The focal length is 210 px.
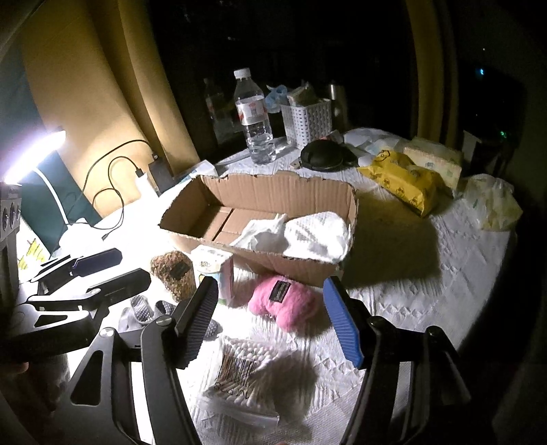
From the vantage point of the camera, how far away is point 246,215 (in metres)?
0.351

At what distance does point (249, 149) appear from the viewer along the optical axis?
461 millimetres

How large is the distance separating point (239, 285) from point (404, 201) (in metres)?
0.303

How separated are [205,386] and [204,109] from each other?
57.0 centimetres

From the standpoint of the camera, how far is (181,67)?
1.186ft

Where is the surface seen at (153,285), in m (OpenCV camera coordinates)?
(-0.181, 0.096, 0.279)

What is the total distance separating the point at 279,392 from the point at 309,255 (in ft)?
0.488

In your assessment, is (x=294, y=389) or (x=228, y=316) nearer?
(x=294, y=389)

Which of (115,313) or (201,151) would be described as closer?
(115,313)

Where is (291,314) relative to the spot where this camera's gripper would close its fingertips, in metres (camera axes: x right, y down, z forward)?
(0.020, 0.055, 0.068)

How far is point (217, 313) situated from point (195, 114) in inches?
18.18

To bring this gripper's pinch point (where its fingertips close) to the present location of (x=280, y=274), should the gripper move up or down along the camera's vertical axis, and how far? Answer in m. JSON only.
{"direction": "down", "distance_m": 0.022}

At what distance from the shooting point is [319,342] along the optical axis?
0.636 ft

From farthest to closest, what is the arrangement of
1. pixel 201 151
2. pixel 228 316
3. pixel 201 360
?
pixel 201 151 → pixel 228 316 → pixel 201 360

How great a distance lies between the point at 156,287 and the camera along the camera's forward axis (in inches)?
10.90

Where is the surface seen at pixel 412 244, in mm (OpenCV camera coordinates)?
(203, 31, 251)

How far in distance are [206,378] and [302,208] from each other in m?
0.265

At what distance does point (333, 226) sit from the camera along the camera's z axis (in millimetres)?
242

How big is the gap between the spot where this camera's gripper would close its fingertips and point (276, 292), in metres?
0.093

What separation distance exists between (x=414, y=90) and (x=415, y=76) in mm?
60

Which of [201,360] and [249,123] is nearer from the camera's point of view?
[201,360]

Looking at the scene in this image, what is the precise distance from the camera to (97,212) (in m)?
0.415

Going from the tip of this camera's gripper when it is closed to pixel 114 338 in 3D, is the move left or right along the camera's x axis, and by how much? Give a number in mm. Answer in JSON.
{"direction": "left", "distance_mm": 63}

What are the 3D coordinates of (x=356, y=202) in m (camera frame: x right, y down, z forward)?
(0.102, -0.024, 0.235)

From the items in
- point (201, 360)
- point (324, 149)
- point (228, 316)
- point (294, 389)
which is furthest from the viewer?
point (324, 149)

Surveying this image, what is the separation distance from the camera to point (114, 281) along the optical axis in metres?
0.114

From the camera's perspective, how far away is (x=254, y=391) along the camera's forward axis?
143 millimetres
